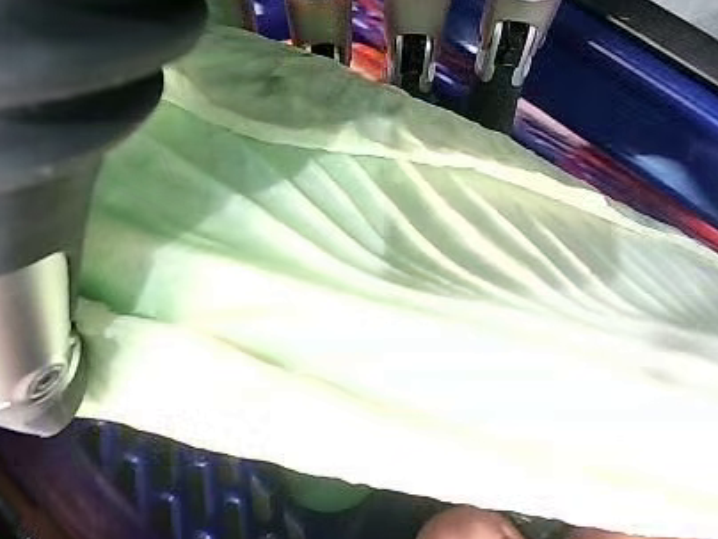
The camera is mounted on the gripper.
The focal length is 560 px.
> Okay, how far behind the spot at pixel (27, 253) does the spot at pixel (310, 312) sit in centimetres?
By about 3.0 centimetres.
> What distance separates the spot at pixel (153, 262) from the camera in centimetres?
Roughly 9.8 centimetres.
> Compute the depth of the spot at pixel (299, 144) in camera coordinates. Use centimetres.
Estimated at 10.5 centimetres.
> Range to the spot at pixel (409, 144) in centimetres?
That's 10.9 centimetres.
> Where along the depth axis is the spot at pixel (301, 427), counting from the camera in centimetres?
Looks like 10.7 centimetres.
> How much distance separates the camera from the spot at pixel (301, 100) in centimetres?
Close to 10.9 centimetres.
